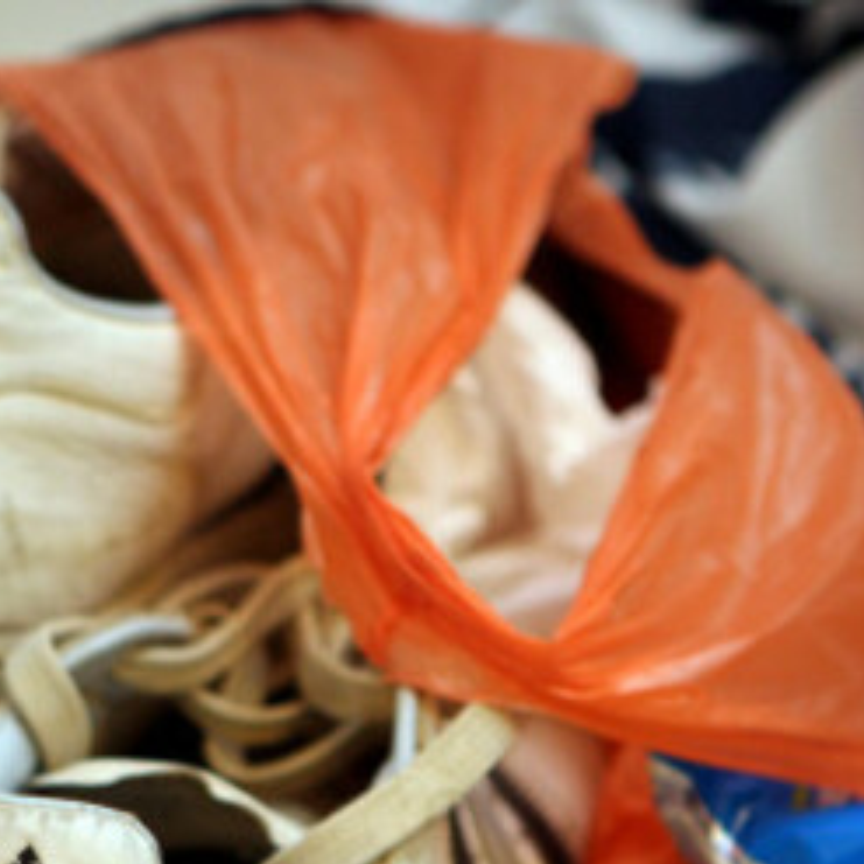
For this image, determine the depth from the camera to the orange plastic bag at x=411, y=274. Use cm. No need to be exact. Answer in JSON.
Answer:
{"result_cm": 53}
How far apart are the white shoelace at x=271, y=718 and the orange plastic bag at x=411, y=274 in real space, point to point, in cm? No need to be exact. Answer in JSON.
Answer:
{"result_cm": 8}
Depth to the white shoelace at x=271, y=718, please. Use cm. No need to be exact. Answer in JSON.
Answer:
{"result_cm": 53}
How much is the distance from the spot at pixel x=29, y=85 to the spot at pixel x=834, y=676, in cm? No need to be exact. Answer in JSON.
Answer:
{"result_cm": 18}
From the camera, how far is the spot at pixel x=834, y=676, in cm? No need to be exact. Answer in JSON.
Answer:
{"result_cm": 52}
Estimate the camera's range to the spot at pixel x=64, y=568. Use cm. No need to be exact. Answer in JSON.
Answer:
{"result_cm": 53}
